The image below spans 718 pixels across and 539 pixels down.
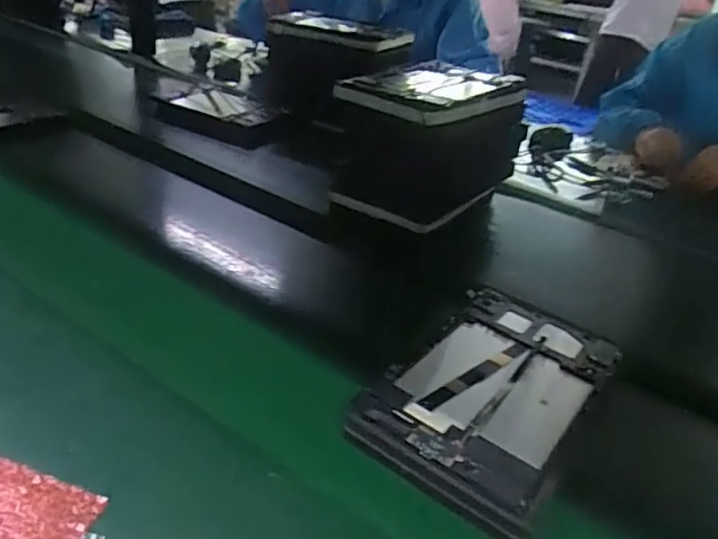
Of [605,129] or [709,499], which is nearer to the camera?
[709,499]

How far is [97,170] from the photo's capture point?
3.030 ft

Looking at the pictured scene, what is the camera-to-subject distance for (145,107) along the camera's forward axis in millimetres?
1066

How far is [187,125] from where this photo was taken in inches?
40.53

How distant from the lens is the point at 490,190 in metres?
0.827

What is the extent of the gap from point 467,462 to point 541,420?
0.084 m

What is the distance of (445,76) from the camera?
0.777m

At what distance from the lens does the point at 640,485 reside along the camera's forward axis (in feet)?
1.508

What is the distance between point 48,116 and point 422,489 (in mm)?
856

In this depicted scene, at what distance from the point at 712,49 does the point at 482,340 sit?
35.46 inches

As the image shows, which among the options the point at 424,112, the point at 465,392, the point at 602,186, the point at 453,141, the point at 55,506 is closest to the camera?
the point at 55,506

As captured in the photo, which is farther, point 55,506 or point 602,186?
point 602,186

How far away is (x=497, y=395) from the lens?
0.485 meters

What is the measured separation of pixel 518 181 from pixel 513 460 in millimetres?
598

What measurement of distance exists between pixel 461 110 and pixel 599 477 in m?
0.410

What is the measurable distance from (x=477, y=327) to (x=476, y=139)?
0.919 feet

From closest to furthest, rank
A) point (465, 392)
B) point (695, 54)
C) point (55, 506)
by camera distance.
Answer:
point (55, 506) < point (465, 392) < point (695, 54)

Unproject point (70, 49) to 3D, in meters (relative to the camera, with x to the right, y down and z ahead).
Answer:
(-0.704, -0.537, 1.449)

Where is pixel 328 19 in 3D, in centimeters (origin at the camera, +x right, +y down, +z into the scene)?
(-5.5, -44.5, 105.4)

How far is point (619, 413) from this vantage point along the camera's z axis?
49.8 centimetres

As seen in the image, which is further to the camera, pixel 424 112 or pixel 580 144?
pixel 580 144

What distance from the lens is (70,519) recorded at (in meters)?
0.372

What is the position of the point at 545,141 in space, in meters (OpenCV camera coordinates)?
(0.343, -0.236, 1.089)
